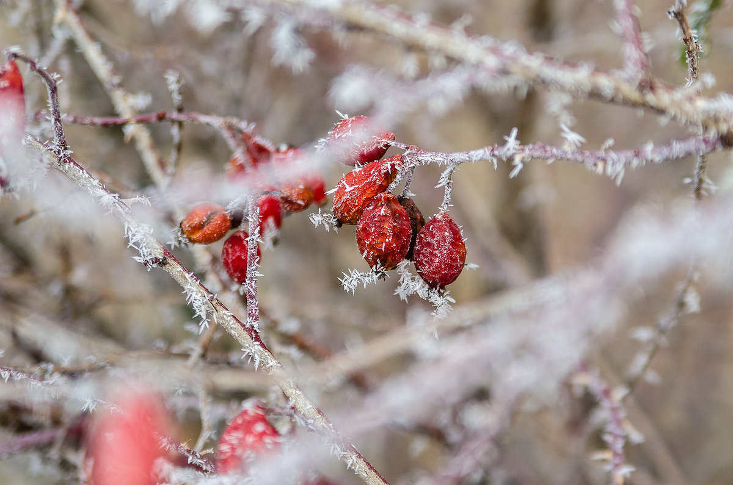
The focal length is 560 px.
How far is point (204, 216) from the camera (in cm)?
11.5
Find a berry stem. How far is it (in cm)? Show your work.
Pixel: (52, 102)
Edges: (22, 53), (68, 157)
Size in pixels = sqrt((68 - 22)**2 + (157 - 53)**2) = 114 px
Physical size ~ 2.1 cm
Distance from the camera = focal length * physical size / size in pixels = 560 * 2.1 / 114 = 10.3 cm
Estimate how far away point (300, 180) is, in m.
0.12
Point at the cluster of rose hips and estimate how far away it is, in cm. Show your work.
Pixel: (388, 210)
Edges: (333, 128), (443, 287)
Size in pixels = sqrt((443 - 333)**2 + (287 - 128)**2) = 193 px
Physical size ~ 3.6 cm
Distance from the camera = focal length * physical size / size in pixels = 560 * 3.6 / 193 = 10.4 cm
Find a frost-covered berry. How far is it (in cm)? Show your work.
Pixel: (384, 232)
Edges: (382, 267), (385, 192)
Size in pixels = sqrt((385 - 382)**2 + (267 - 192)**2) = 75 px
Physical size ~ 1.4 cm
Distance from the camera = focal length * physical size / size in pixels = 560 * 1.4 / 75 = 10.5 cm
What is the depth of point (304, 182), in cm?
12.2
